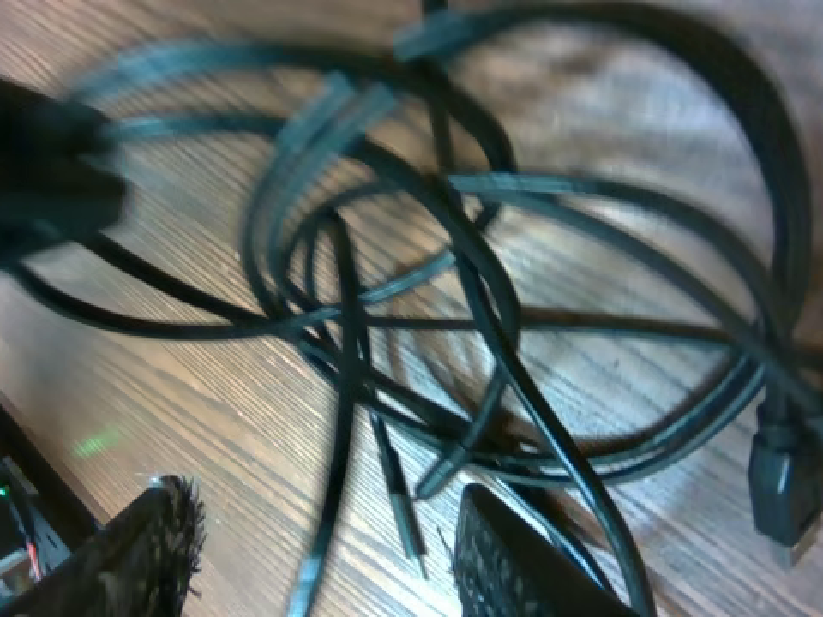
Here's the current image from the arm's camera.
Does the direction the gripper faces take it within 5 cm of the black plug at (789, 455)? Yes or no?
no

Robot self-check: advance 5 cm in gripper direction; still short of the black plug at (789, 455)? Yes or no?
no

